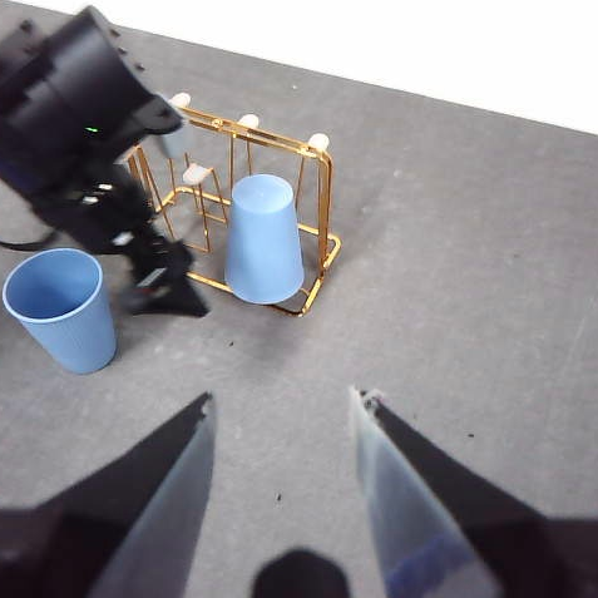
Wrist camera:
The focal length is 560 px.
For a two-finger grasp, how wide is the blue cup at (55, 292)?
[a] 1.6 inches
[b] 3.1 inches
[b]
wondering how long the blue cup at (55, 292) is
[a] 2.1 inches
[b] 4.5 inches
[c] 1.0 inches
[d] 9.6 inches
[b]
